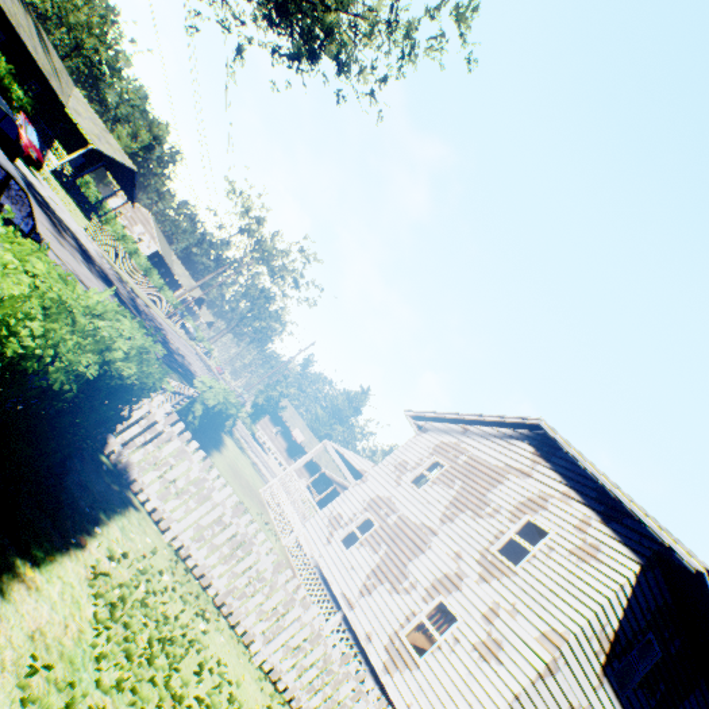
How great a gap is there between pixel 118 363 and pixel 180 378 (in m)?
19.7

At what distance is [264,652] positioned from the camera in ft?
22.7

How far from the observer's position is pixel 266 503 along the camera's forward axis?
21207 mm

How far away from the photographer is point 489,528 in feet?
43.8

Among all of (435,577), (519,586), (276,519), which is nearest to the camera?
(519,586)

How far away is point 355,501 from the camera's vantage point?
58.0 ft

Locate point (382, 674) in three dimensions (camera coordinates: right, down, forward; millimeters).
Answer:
(717, 8305, 10983)

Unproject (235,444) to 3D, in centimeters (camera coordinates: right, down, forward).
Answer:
(-751, 577, 2673)

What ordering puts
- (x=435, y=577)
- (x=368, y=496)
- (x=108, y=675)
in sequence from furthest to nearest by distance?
(x=368, y=496), (x=435, y=577), (x=108, y=675)

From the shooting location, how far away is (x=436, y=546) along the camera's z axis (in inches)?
541

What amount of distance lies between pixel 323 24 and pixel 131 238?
40262 mm

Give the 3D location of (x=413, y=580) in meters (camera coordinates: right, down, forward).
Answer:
(1.79, 6.93, 13.10)

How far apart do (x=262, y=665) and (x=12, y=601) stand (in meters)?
4.90

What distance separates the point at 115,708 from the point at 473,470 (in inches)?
547

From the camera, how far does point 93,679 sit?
11.6 ft

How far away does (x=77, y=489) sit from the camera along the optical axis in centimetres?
542

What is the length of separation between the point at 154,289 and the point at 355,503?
36689 mm

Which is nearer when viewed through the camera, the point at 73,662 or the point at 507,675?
the point at 73,662

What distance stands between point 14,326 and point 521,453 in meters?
15.6

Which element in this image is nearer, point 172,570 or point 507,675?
point 172,570

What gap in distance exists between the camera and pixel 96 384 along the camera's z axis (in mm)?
3850

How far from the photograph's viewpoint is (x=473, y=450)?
1678 cm

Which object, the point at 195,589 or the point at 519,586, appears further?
the point at 519,586
